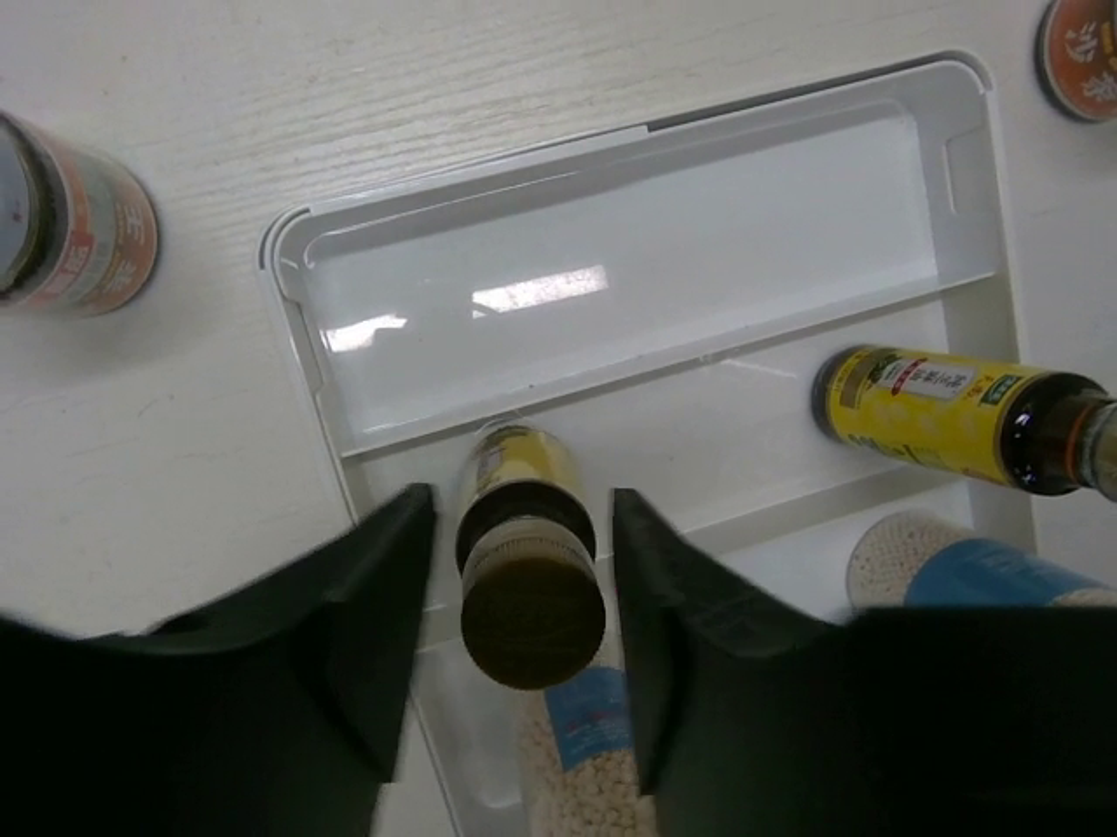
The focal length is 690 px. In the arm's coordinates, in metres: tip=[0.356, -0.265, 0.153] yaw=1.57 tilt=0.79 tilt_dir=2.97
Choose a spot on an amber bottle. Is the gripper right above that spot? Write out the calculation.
Amber bottle: pixel (529, 585)
Spot straight below the gripper: (520, 502)
Offset right in the image: about -0.001 m
Offset up in the image: about -0.011 m
Image right, in the arm's axes = (cos(yaw), sin(yaw)) = (cos(1.57), sin(1.57)) = (0.001, 1.000)
Image up, in the arm's axes = (-sin(yaw), cos(yaw)) = (-1.000, 0.001)
Move = offset right * image right + offset up * image up = -0.001 * (0.001, 1.000) + (-0.011) * (-1.000, 0.001) = (0.011, -0.001) m
Target = tip + move = (0.356, -0.265) + (0.011, -0.001) = (0.367, -0.266) m
Length of the move = sqrt(0.011^2 + (-0.001)^2) = 0.011 m
Lined up (within 0.02 m)? 0.011 < 0.02, so yes
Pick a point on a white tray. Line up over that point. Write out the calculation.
White tray: pixel (323, 375)
Spot straight below the gripper: (520, 502)
Offset right in the image: about -0.060 m
Offset up in the image: about 0.024 m
Image right, in the arm's axes = (cos(yaw), sin(yaw)) = (cos(1.57), sin(1.57)) = (0.001, 1.000)
Image up, in the arm's axes = (-sin(yaw), cos(yaw)) = (-1.000, 0.001)
Move = offset right * image right + offset up * image up = -0.060 * (0.001, 1.000) + 0.024 * (-1.000, 0.001) = (-0.024, -0.060) m
Target = tip + move = (0.356, -0.265) + (-0.024, -0.060) = (0.332, -0.325) m
Length of the move = sqrt((-0.024)^2 + (-0.060)^2) = 0.065 m
Lined up before moving (within 0.02 m)? 0.065 >= 0.02, so no
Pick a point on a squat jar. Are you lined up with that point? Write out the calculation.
Squat jar: pixel (70, 210)
Spot straight below the gripper: (520, 502)
Offset right in the image: about -0.123 m
Offset up in the image: about 0.074 m
Image right, in the arm's axes = (cos(yaw), sin(yaw)) = (cos(1.57), sin(1.57)) = (0.001, 1.000)
Image up, in the arm's axes = (-sin(yaw), cos(yaw)) = (-1.000, 0.001)
Move = offset right * image right + offset up * image up = -0.123 * (0.001, 1.000) + 0.074 * (-1.000, 0.001) = (-0.074, -0.123) m
Target = tip + move = (0.356, -0.265) + (-0.074, -0.123) = (0.282, -0.388) m
Length of the move = sqrt((-0.074)^2 + (-0.123)^2) = 0.144 m
Lined up (within 0.02 m)? 0.144 >= 0.02, so no
